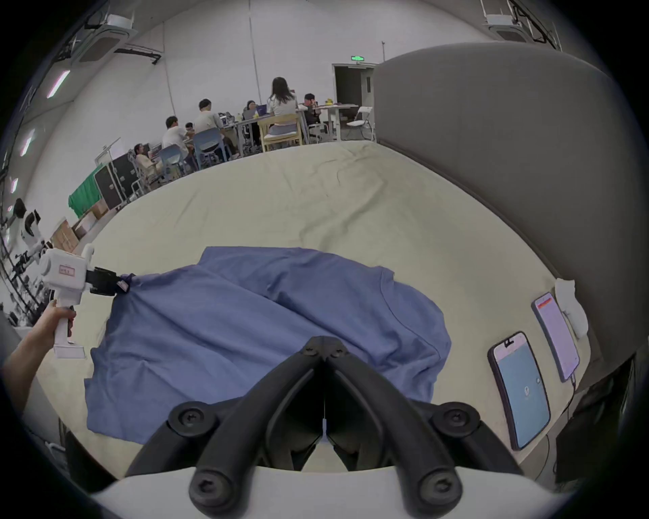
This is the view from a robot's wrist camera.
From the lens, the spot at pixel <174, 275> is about 28.4 centimeters away.
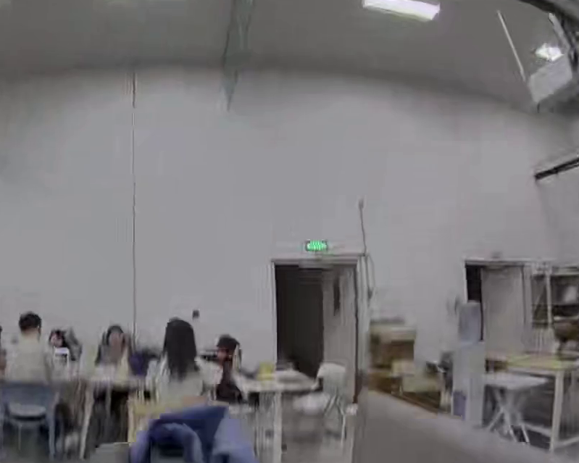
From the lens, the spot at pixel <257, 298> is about 621.5 centimeters away.
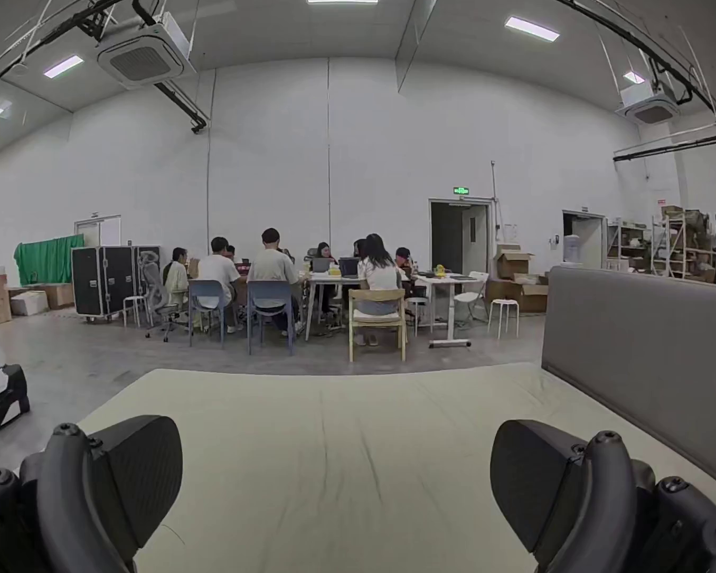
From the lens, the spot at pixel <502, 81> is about 587.8 centimeters away.
